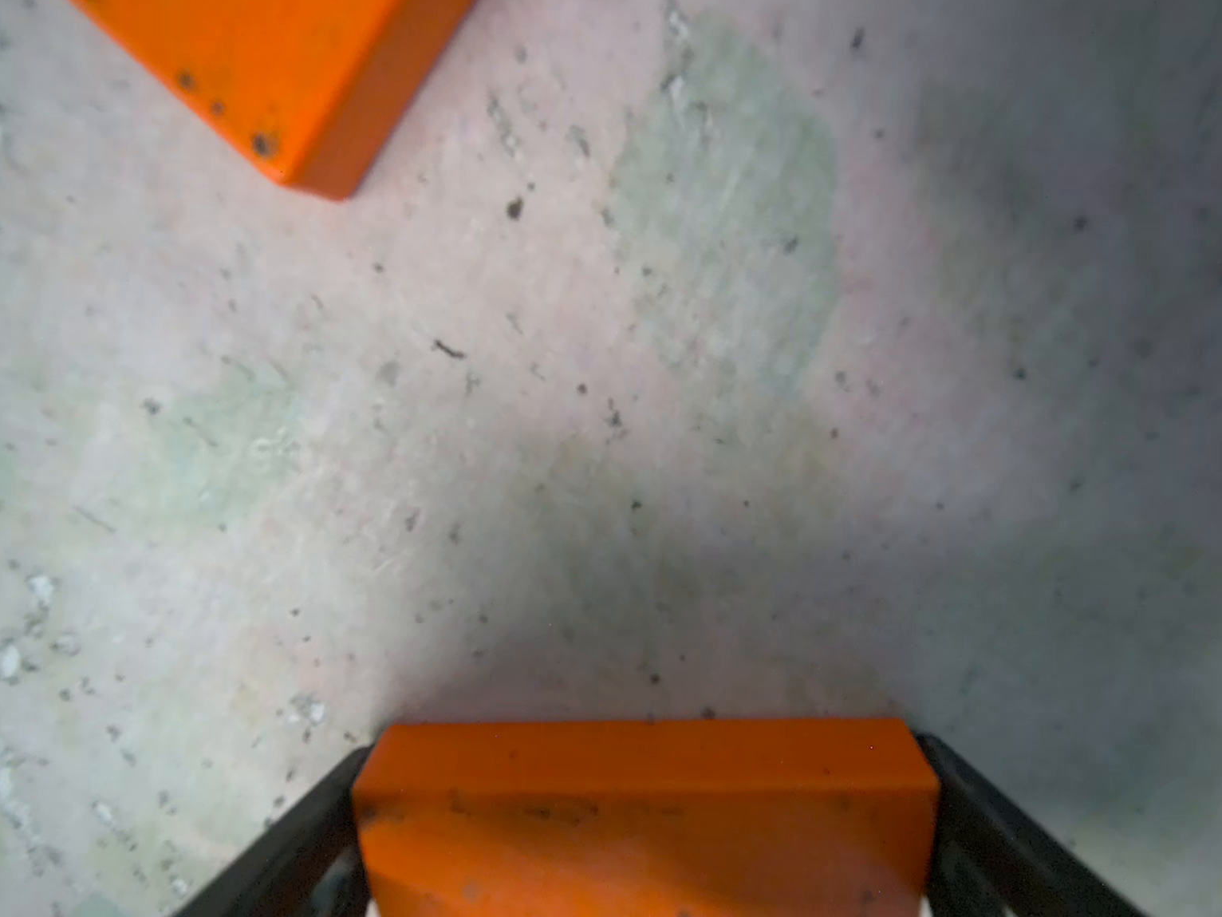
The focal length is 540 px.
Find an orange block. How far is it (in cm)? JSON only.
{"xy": [684, 819], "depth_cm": 7.6}
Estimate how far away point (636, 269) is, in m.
0.074
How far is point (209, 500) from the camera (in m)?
0.084
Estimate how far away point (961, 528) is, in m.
0.082
